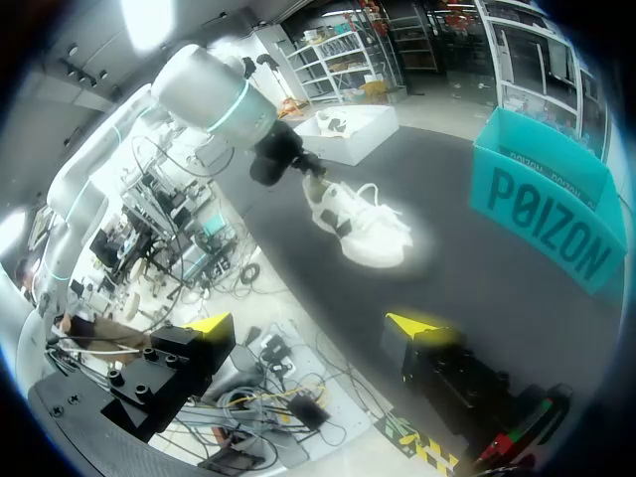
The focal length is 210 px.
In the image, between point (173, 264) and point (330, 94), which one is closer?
point (173, 264)

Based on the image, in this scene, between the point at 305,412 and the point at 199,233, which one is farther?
the point at 199,233

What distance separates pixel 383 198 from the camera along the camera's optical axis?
0.496m

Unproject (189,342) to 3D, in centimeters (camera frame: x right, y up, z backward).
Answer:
(-4.8, -4.0, -6.5)

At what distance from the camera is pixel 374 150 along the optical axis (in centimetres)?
64.4

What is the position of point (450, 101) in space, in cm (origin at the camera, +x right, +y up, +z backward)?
(216.6, 216.0, -217.8)

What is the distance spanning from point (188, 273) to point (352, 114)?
1.972 m

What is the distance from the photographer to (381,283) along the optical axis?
1.210 feet

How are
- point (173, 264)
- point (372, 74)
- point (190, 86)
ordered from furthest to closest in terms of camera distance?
point (372, 74) > point (173, 264) > point (190, 86)

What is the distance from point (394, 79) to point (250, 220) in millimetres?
3793

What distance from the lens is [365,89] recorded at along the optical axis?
2578mm

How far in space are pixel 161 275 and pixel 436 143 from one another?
3.313m

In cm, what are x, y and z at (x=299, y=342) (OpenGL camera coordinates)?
(-6.3, -54.3, -102.9)

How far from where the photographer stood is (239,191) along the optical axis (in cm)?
89.6

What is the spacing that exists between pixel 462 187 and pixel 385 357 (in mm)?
422

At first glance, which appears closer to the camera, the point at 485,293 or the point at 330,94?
the point at 485,293

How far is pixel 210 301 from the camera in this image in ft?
5.540

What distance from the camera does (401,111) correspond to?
2.450 meters

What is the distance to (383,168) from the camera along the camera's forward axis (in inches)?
22.32

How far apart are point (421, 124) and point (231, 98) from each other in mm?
2677

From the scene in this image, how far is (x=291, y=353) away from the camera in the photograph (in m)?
0.997

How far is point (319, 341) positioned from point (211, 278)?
4.336ft

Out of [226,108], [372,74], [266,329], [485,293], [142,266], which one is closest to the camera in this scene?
[226,108]
